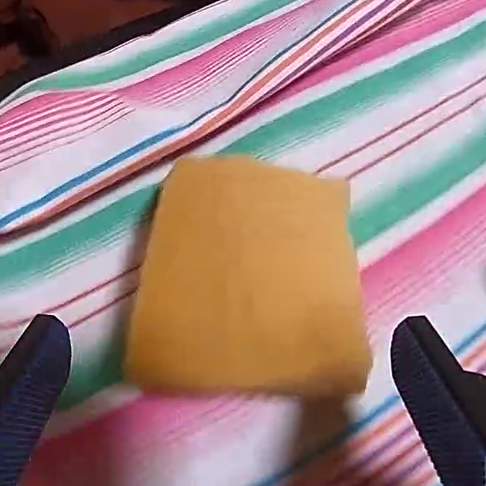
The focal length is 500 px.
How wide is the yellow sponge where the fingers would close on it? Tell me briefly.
Measured across, the yellow sponge comes to 59 mm.
